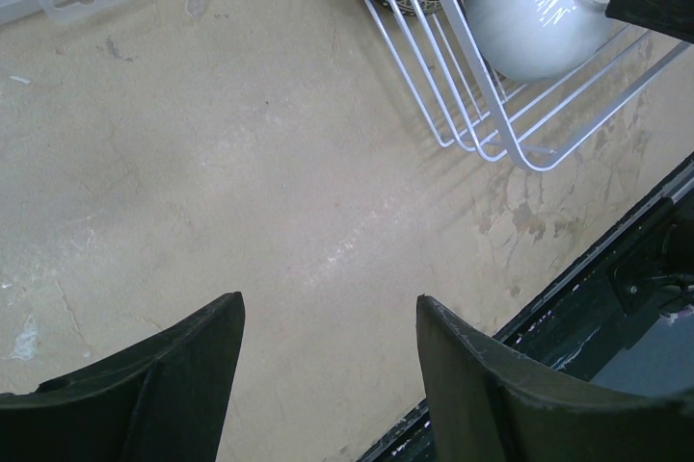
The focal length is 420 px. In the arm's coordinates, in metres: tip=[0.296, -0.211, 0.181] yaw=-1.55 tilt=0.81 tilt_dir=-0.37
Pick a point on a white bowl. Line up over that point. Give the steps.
White bowl: pixel (538, 36)
Going straight down, the gripper lands at: (251, 242)
Error right in the image ≈ 0.188 m
Error up in the image ≈ 0.149 m
Image right, in the arm's axes = (cos(yaw), sin(yaw)) = (cos(-1.55), sin(-1.55)) = (0.021, -1.000)
Image up, in the arm's axes = (-sin(yaw), cos(yaw)) = (1.000, 0.021)
Move = error right · image right + error up · image up = 0.188 · (0.021, -1.000) + 0.149 · (1.000, 0.021) = (0.153, -0.185) m
Target = tip + move = (0.296, -0.211) + (0.153, -0.185) = (0.449, -0.396) m
Length of the move = √(0.153² + (-0.185)²) = 0.240 m
Lined up before the move (within 0.02 m)? 0.240 ≥ 0.02, so no
